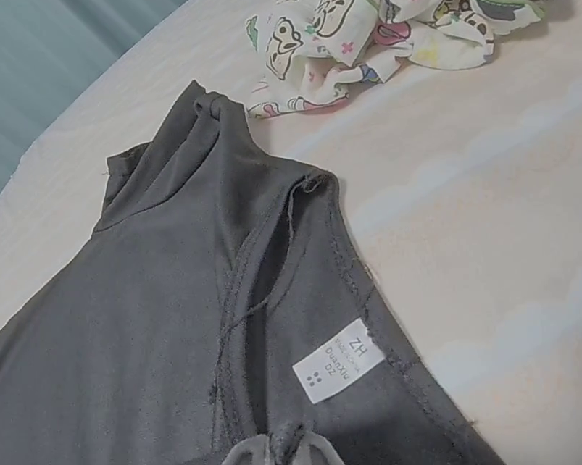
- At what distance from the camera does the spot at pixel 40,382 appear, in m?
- 0.246m.
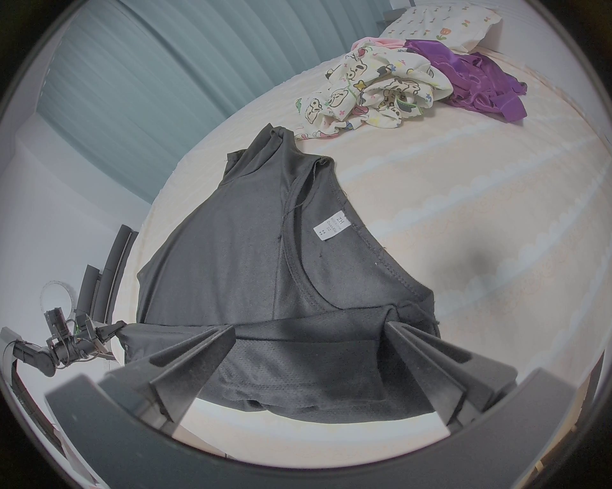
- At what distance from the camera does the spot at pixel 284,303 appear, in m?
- 0.133m.
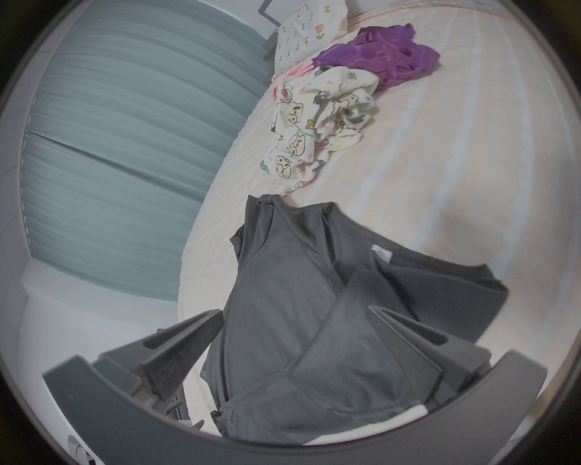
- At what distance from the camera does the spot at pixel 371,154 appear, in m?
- 0.178m.
